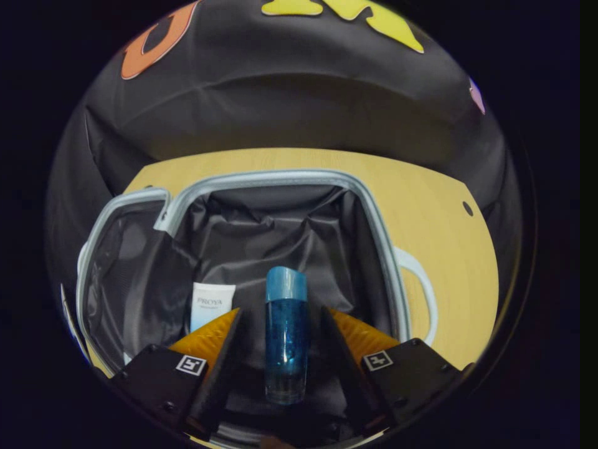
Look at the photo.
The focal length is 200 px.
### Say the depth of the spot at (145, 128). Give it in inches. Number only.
13.9

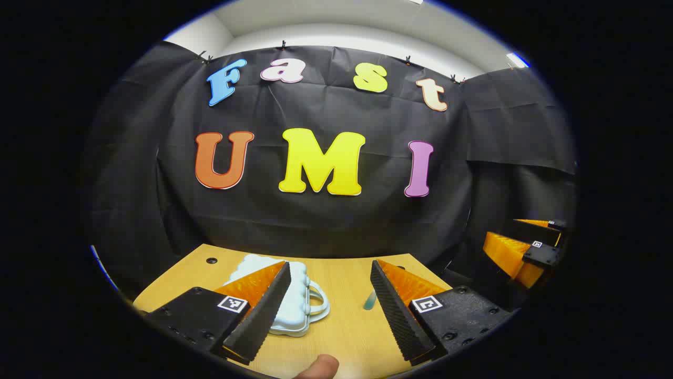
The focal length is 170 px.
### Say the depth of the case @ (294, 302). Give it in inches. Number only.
11.4

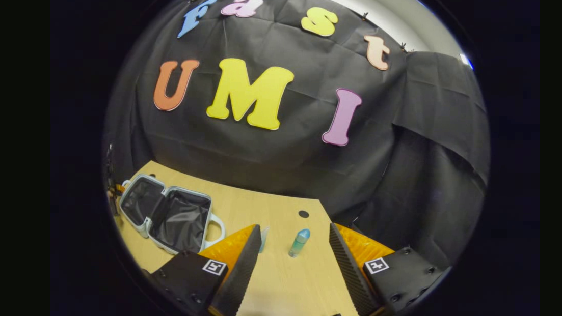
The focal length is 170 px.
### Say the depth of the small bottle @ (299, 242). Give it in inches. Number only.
16.7

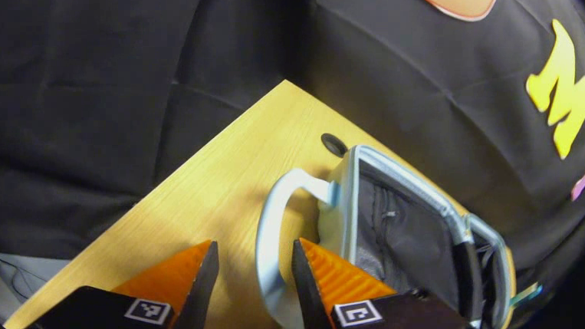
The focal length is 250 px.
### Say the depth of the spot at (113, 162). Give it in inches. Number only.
21.7

